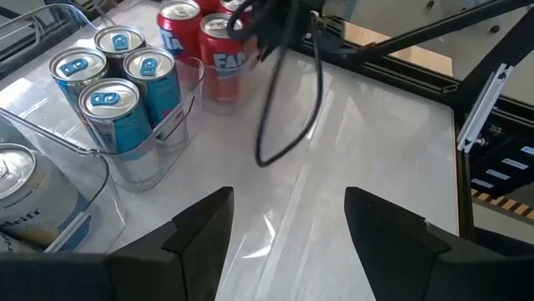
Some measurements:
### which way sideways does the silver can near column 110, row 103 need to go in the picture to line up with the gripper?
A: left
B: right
B

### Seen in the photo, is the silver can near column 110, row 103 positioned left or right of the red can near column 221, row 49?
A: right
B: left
B

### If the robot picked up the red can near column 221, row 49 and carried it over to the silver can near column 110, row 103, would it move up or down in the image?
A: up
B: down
B

